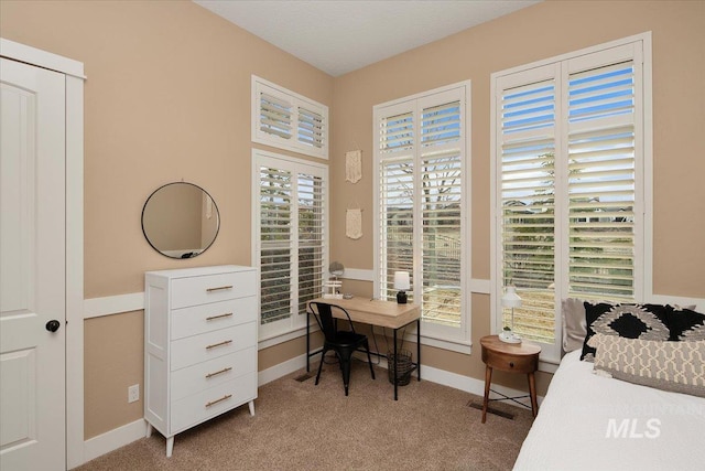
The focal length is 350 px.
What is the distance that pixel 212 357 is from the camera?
245 centimetres

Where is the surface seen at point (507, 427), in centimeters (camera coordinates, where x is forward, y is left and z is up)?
(253, -113, -140)

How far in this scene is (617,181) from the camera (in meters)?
2.45

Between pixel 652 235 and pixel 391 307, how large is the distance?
2.01 m

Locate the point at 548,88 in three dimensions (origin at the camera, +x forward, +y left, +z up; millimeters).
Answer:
(2760, -1561, 1170)

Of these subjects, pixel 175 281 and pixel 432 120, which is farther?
pixel 432 120

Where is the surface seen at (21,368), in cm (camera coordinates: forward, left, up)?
(194, 186, -75)

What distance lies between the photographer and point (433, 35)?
3236 millimetres

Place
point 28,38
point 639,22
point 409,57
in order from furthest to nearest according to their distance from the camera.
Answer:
point 409,57 → point 639,22 → point 28,38

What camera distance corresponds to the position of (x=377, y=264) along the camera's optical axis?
3674 millimetres

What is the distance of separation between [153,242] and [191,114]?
105 cm

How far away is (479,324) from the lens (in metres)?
3.07

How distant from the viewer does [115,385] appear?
2320 millimetres

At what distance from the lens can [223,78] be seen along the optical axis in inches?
117

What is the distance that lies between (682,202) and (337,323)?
10.3ft

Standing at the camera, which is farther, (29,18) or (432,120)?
(432,120)

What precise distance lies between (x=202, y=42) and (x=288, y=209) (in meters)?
1.58

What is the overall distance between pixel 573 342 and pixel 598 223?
880 mm

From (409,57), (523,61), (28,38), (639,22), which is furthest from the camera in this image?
(409,57)

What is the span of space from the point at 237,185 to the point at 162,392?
5.57 feet

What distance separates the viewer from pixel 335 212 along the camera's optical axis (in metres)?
4.04

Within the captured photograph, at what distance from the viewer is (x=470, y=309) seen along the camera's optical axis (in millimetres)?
3113

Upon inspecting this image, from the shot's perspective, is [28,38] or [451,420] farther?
[451,420]
